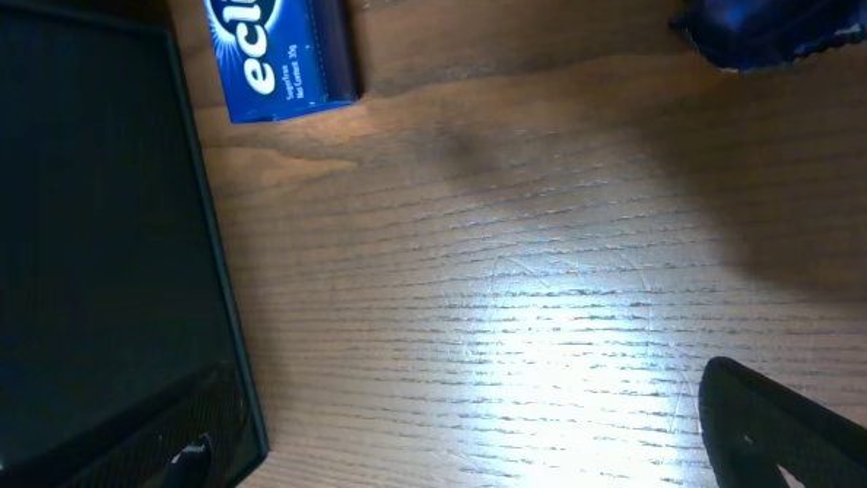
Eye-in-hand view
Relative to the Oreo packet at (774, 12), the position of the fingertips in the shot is lower.
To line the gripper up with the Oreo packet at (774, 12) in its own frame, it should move 0.060 m right and 0.070 m up.
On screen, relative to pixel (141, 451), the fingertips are higher.
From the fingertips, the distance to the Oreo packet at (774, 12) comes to 0.096 m.
